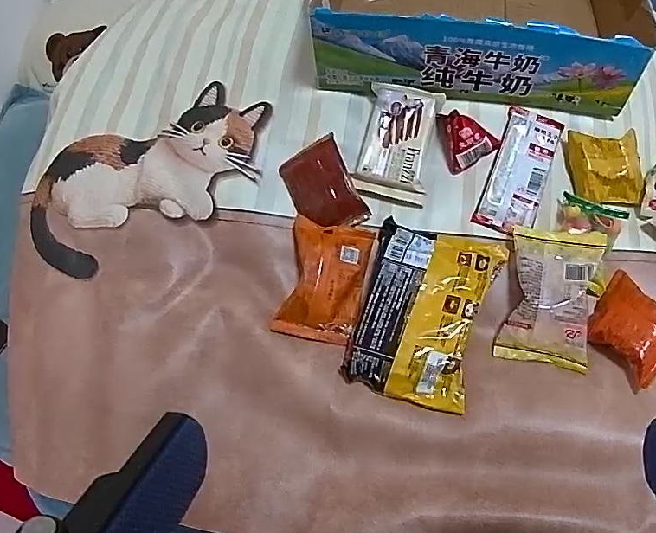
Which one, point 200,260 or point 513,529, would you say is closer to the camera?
point 513,529

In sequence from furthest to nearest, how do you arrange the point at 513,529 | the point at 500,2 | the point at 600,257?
the point at 500,2
the point at 600,257
the point at 513,529

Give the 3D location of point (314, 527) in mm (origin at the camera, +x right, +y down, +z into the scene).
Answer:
(-15, 183, 345)

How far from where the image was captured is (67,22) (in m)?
0.933

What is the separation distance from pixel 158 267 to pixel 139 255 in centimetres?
2.1

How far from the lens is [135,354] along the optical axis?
1.307 ft

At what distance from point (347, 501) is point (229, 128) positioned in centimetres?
31.7

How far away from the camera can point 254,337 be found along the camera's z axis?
1.315 ft

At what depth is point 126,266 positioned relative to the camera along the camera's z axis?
0.423m

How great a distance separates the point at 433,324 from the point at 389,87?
0.214 metres

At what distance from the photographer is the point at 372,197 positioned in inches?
16.92

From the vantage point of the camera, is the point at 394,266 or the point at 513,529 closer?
the point at 513,529

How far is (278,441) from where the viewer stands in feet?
1.211

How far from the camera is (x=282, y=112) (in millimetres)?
455

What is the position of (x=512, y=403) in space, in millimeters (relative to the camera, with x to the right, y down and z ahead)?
(132, 101, 362)

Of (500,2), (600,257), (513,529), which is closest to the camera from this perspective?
(513,529)

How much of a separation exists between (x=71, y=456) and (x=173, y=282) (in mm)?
168

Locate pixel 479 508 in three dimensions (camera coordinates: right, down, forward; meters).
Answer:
(0.098, 0.167, 0.327)

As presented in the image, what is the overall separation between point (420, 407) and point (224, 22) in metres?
0.413

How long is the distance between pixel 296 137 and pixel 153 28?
226 millimetres

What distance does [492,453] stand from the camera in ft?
1.141

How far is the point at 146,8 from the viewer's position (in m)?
0.528

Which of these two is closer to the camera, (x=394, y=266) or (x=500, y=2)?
(x=394, y=266)
